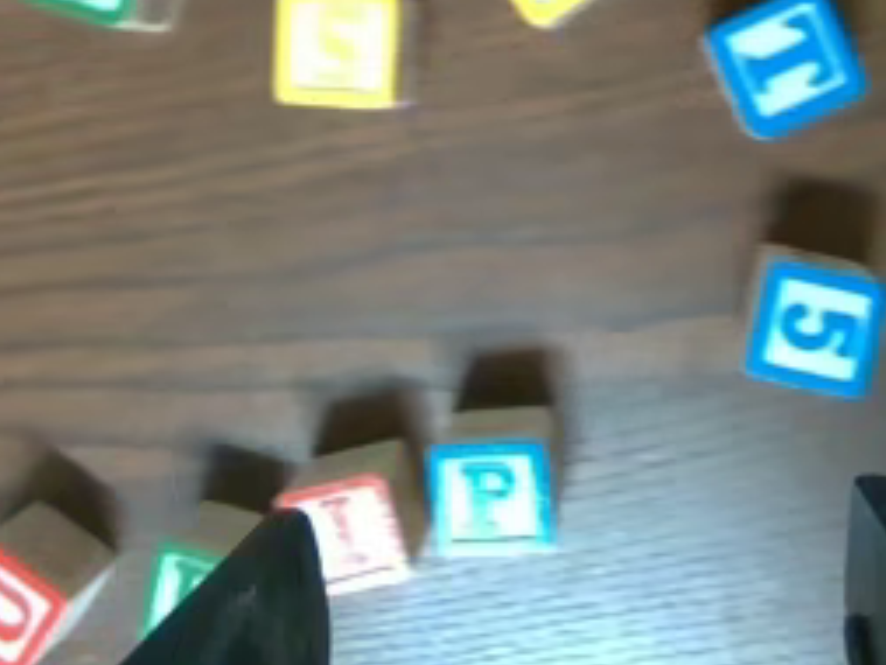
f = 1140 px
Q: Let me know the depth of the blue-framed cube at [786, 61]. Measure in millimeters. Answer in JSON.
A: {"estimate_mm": 279}
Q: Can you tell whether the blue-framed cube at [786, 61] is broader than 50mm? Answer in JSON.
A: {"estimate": false}
